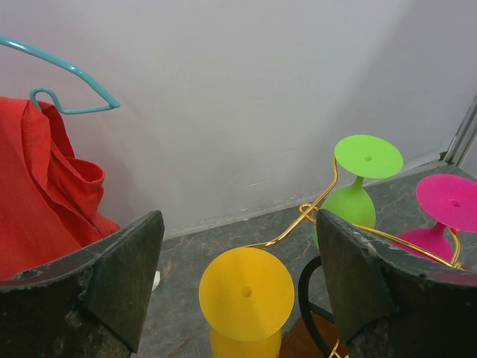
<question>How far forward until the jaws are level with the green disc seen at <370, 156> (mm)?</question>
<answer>152 mm</answer>
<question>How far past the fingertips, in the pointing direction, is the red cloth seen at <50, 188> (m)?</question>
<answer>0.111 m</answer>
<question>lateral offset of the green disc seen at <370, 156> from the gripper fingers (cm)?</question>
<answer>right 15.1 cm</answer>
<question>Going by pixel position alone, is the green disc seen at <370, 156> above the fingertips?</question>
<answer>yes</answer>
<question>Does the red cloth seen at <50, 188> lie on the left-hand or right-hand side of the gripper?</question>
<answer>left</answer>
